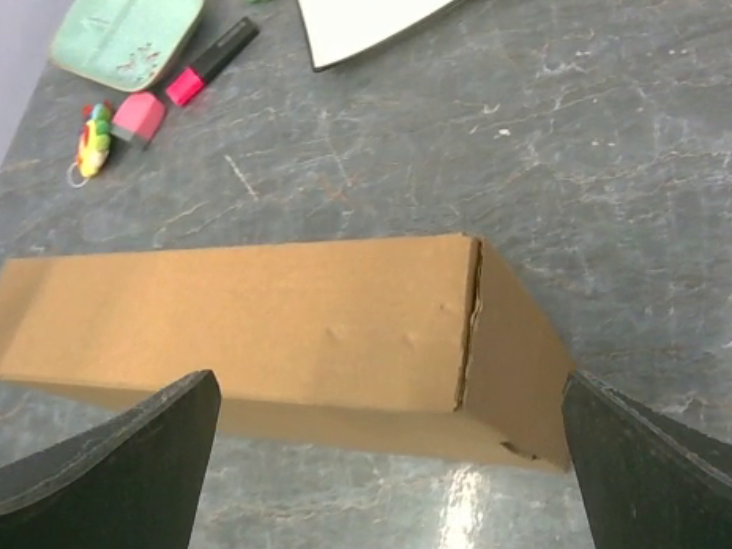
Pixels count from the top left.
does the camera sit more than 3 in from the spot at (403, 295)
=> Yes.
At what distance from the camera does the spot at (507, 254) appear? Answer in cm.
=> Approx. 39.6 cm.
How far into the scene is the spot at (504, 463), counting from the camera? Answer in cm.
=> Approx. 33.7 cm.
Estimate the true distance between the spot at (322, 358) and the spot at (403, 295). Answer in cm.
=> Approx. 3.5 cm.
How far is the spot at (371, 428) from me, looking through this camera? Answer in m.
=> Approx. 0.262 m.
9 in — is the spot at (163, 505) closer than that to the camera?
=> Yes.
